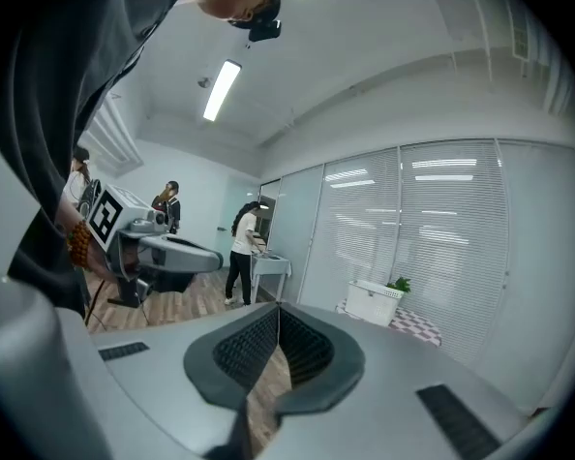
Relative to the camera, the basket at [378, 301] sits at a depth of 0.78 m.
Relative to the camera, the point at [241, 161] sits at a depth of 3.40 m.
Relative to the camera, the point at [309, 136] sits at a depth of 2.55 m.
